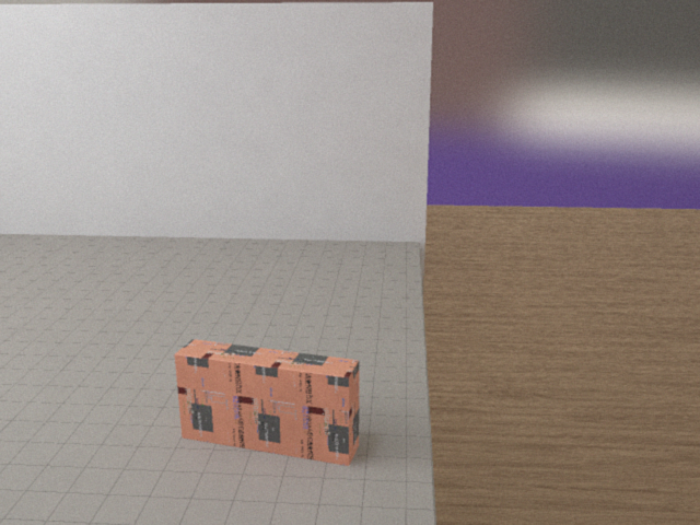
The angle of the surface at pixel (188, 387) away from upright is 0°.
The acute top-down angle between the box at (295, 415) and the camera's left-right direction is 16°.
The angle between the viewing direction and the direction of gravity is 71°.
